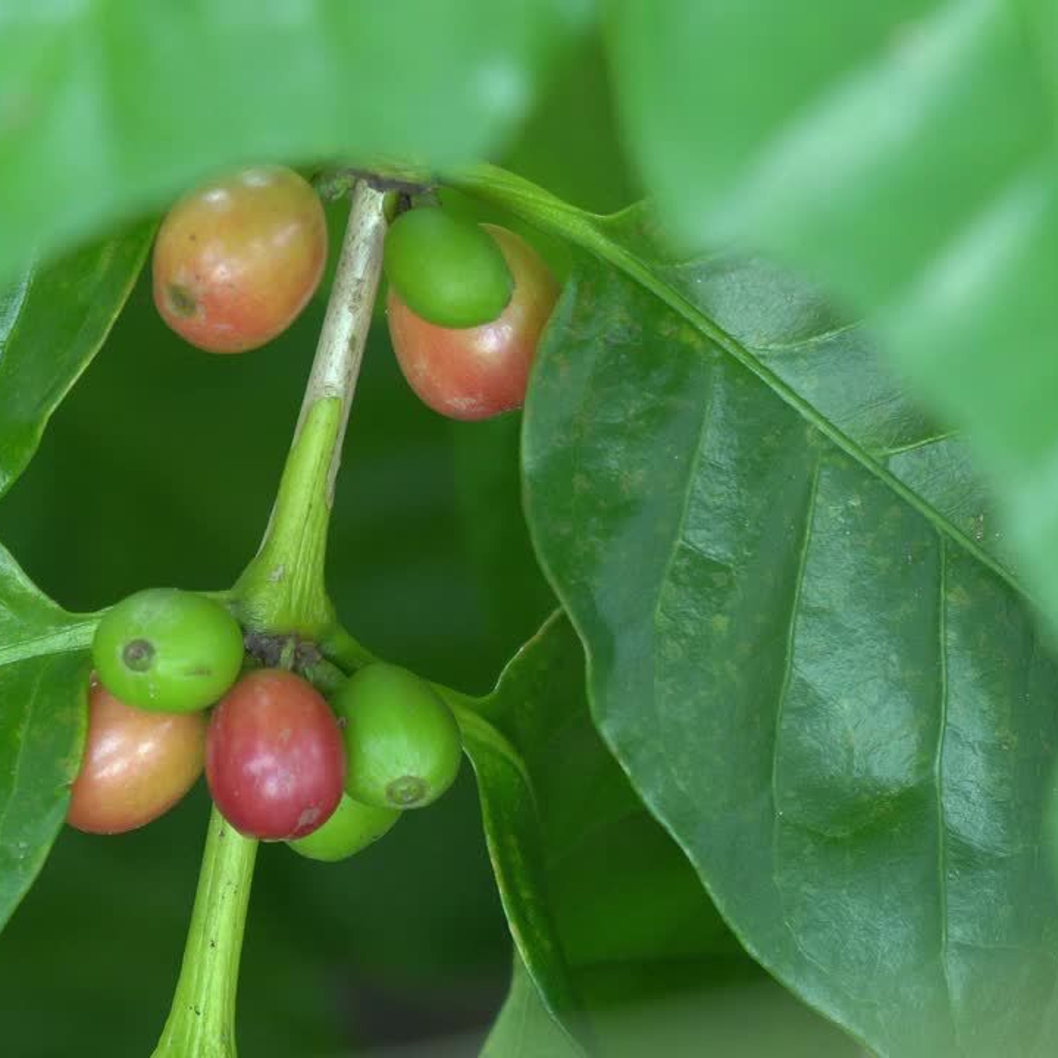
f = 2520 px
Tell me the width of the coffee cherry near (479, 348) in the real world. I need it in cm.
Answer: around 1.4cm
How much is the width of the green coffee cherry near (166, 650) in cm?
Answer: around 1.2cm
i need the depth for the green coffee cherry near (166, 650)
I need it in cm.
Answer: around 20.1cm
